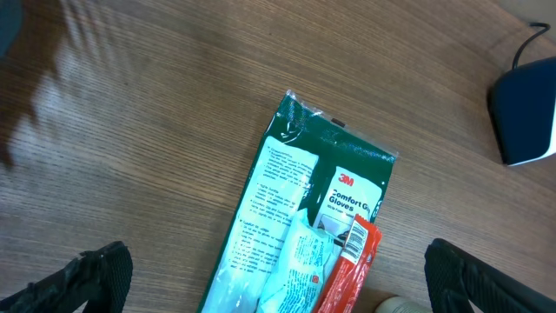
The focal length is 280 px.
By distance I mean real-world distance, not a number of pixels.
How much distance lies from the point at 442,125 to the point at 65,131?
0.383 m

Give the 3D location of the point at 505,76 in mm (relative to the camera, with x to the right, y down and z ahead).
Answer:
(277, -99, 343)

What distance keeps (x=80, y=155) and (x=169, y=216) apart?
0.082m

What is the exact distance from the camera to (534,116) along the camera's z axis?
12.45 inches

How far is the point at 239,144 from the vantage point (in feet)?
0.837

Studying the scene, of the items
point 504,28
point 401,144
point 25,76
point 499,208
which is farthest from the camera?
point 504,28

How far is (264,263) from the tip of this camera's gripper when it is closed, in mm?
146

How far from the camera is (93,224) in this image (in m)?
0.211

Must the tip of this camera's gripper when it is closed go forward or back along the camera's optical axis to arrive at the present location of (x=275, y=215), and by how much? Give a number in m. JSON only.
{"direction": "forward", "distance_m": 0.145}

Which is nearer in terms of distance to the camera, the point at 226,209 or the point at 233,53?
the point at 226,209

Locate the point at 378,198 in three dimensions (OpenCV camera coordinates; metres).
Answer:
(0.098, 0.041, 0.281)

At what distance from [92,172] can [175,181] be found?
2.38 inches

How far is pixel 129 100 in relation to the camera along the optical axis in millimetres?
230

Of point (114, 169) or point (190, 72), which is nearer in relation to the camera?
point (114, 169)

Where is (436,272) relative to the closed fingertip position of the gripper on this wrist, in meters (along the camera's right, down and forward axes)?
(0.049, 0.002, -0.010)

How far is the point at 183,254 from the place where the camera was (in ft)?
0.749

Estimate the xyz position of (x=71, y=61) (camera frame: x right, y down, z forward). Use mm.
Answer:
(-164, -76, 220)

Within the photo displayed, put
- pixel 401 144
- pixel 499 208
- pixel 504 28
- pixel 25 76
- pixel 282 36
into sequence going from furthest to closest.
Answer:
pixel 504 28, pixel 499 208, pixel 401 144, pixel 282 36, pixel 25 76

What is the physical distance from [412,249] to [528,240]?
0.193 metres

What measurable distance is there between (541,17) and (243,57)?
48.8 cm

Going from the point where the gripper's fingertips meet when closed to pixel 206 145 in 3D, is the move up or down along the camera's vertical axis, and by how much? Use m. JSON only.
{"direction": "up", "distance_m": 0.044}

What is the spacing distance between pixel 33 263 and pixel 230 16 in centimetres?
25.5

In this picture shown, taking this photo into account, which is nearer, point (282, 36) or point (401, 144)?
point (282, 36)

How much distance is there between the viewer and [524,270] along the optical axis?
13.94 inches

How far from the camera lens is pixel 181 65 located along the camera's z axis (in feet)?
0.812

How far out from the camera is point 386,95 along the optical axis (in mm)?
317

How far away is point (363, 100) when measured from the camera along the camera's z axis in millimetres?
306
